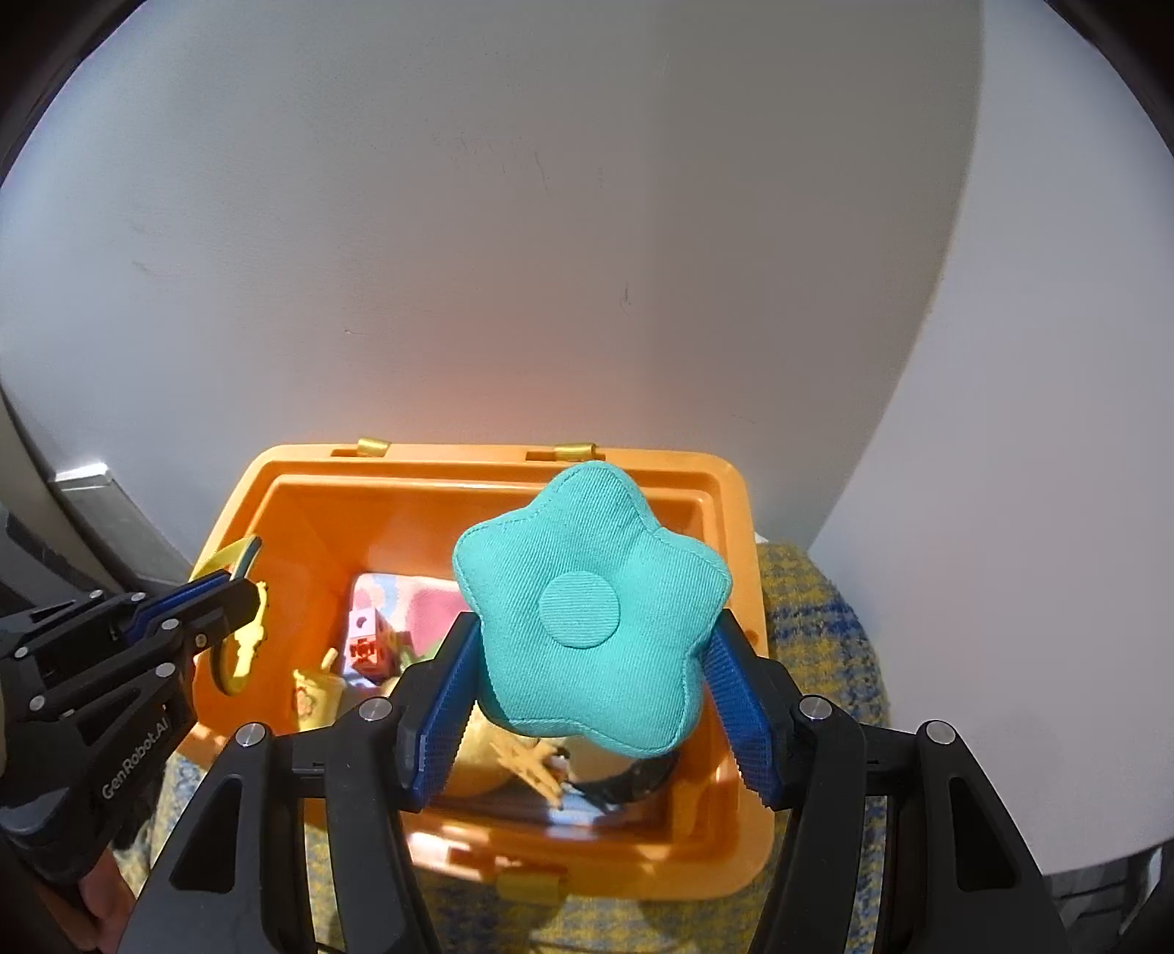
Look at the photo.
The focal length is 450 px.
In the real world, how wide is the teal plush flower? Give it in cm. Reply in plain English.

The real width of the teal plush flower is roughly 6.7 centimetres.

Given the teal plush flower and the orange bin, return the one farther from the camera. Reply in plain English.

Of the teal plush flower and the orange bin, the one sitting further away is the orange bin.

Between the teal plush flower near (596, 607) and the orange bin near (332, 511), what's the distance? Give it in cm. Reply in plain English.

The distance from the teal plush flower near (596, 607) to the orange bin near (332, 511) is 22.8 centimetres.

